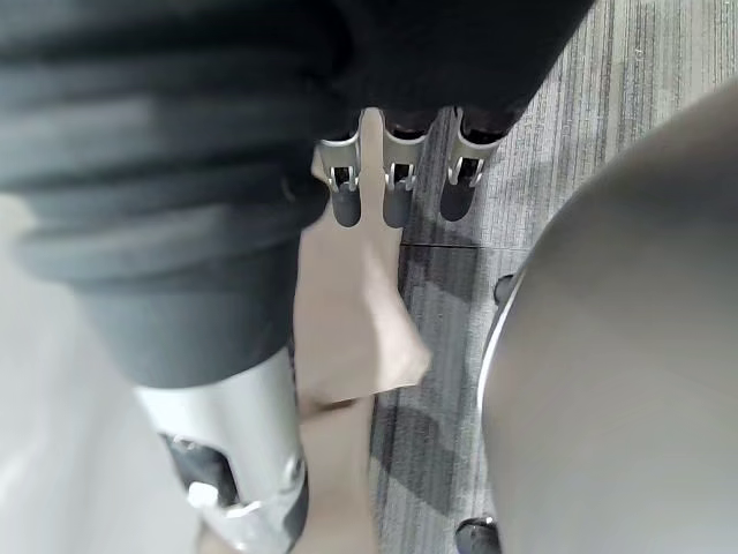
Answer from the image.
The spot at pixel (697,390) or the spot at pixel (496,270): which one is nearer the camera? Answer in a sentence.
In the comparison between the spot at pixel (697,390) and the spot at pixel (496,270), the closer to the camera is the spot at pixel (697,390).
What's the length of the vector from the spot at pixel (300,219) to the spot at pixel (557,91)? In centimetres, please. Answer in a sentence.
In the real scene, the spot at pixel (300,219) and the spot at pixel (557,91) are separated by 70.5 cm, point to point.
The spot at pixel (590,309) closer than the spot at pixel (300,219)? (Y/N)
N
